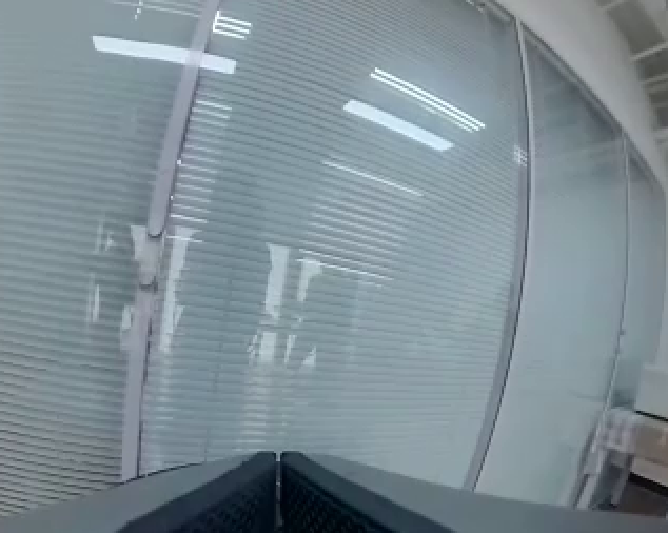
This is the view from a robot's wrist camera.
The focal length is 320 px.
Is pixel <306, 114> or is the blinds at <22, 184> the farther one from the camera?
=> pixel <306, 114>
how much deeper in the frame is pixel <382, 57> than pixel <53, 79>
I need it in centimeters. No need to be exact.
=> about 35 centimeters
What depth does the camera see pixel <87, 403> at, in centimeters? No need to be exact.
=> about 48 centimeters
